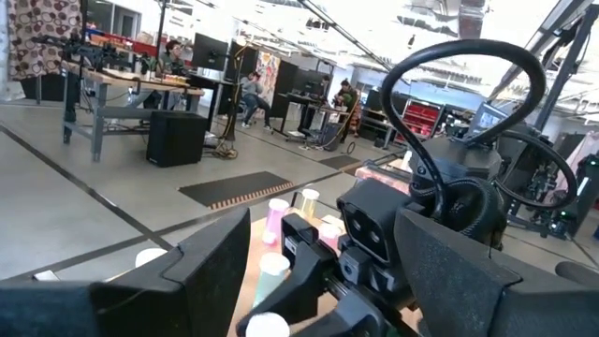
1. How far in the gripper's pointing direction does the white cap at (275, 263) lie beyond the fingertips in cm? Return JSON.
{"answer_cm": 14.2}
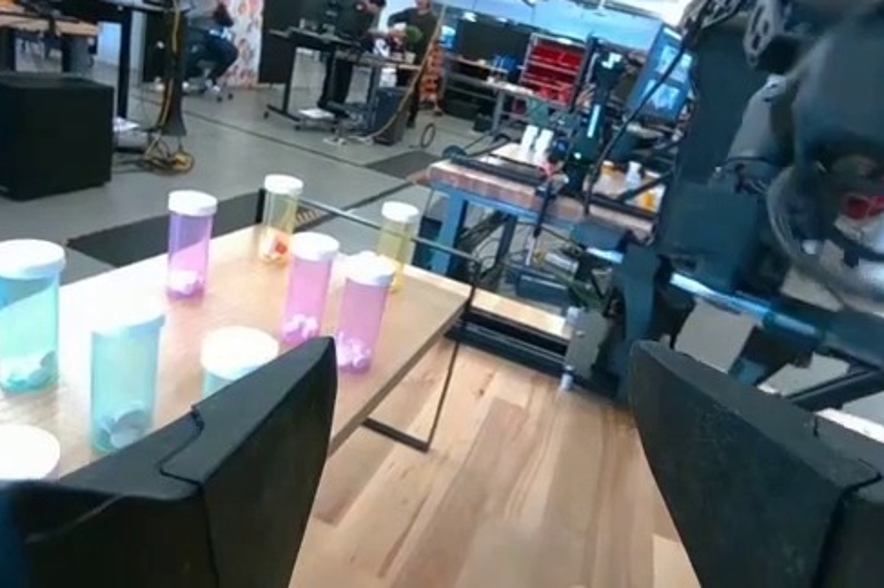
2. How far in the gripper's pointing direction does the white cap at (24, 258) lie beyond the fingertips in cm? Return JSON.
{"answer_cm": 12.9}
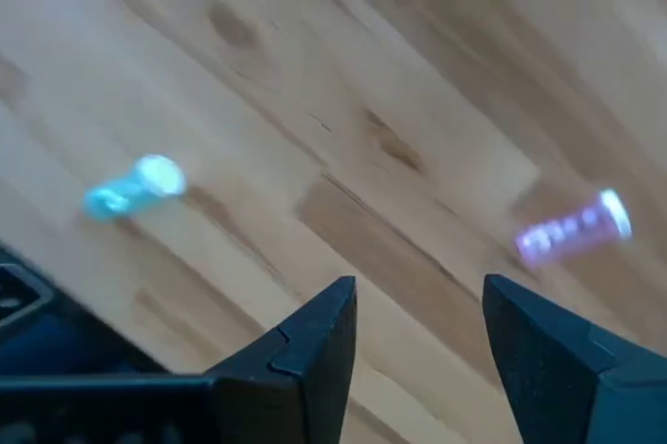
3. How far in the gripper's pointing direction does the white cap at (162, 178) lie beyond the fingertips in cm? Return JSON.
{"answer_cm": 16.3}
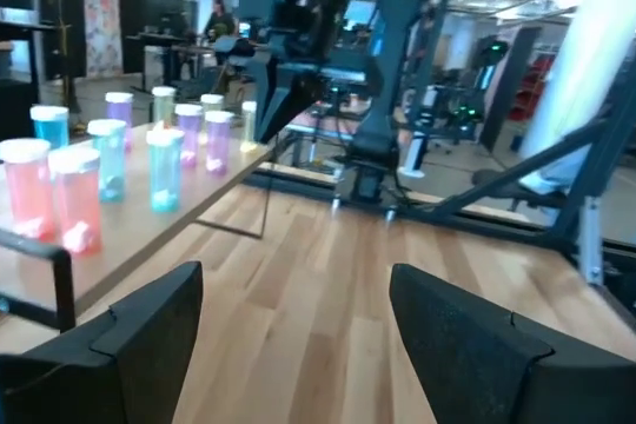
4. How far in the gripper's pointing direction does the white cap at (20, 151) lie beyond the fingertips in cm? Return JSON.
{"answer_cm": 12.0}
